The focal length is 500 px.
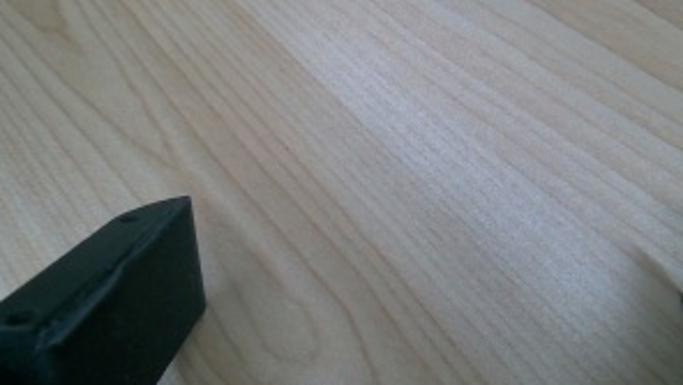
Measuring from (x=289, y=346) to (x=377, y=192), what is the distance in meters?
0.038

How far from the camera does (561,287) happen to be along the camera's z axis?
0.098 m

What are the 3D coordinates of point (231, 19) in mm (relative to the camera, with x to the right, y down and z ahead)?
(-30, -48, 142)

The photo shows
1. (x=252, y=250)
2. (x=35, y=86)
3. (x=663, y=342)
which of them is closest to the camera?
(x=663, y=342)

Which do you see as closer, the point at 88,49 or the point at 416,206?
the point at 416,206

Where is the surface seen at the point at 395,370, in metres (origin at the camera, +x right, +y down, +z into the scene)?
(0.011, 0.034, 0.098)

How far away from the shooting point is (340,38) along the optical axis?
0.440 feet

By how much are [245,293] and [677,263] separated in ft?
0.295

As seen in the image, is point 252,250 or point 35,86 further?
point 35,86

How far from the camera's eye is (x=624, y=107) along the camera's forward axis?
11.4cm

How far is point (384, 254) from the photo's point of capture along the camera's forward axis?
0.352ft

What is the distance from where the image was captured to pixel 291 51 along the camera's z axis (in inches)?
5.29

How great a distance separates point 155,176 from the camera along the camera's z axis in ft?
0.404

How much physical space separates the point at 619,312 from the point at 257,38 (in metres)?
0.111

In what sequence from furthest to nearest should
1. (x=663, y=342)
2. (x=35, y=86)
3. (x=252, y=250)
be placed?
(x=35, y=86), (x=252, y=250), (x=663, y=342)

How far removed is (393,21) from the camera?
0.440ft

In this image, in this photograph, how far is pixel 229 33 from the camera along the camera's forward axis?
140 millimetres

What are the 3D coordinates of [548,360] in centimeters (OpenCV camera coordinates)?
(4.0, 3.2, 9.3)

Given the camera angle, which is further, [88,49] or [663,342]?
[88,49]

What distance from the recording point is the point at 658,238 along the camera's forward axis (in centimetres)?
9.9

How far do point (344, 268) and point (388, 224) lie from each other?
0.044 feet

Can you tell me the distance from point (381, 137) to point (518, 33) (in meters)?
0.047
